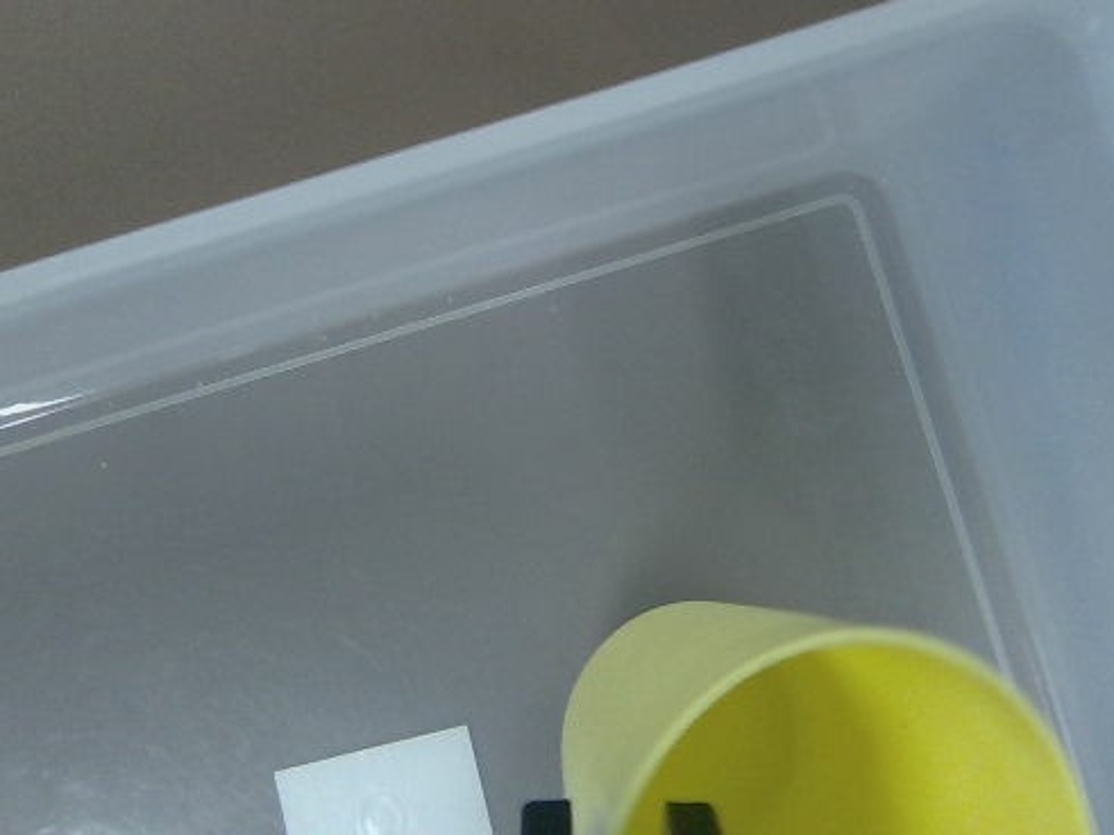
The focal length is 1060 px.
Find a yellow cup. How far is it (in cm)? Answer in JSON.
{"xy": [838, 745], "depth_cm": 22.0}
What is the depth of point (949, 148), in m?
0.21
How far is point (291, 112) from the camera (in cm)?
24.9
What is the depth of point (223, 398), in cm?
24.4
